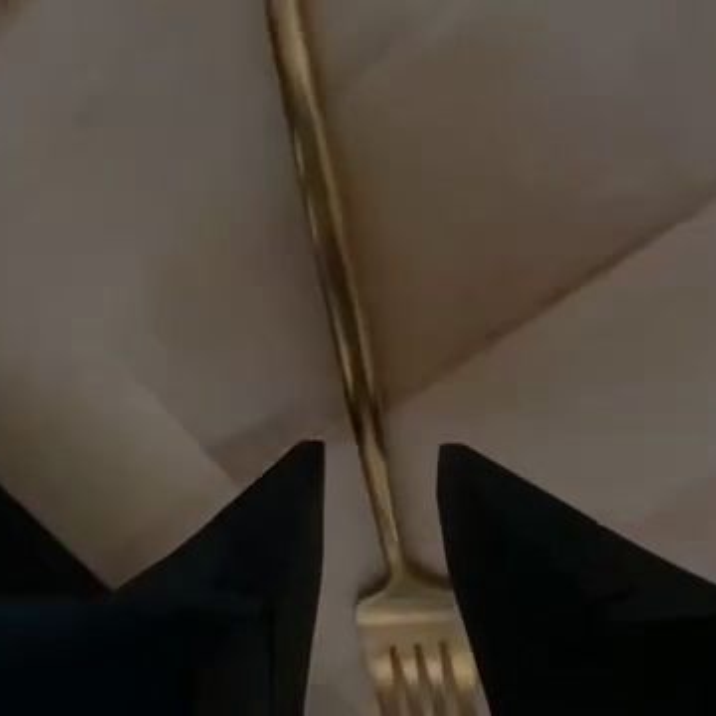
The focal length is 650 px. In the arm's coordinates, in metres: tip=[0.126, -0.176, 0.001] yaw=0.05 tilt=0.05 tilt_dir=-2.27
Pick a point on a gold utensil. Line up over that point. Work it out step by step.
Gold utensil: at (408, 615)
Going straight down, the gripper lands at: (386, 444)
Gap right in the image ≈ 0.005 m
Gap up in the image ≈ -0.039 m
Image right, in the arm's axes = (cos(yaw), sin(yaw)) = (cos(0.05), sin(0.05)) = (0.999, 0.050)
Image up, in the arm's axes = (-sin(yaw), cos(yaw)) = (-0.050, 0.999)
Move = gap right × image right + gap up × image up = 0.005 × (0.999, 0.050) + (-0.039) × (-0.050, 0.999) = (0.007, -0.039) m
Goal = tip + move = (0.126, -0.176) + (0.007, -0.039) = (0.133, -0.215) m
Distance to move = √(0.007² + (-0.039)²) = 0.040 m
Lined up before moving (within 0.02 m)? 0.040 ≥ 0.02, so no
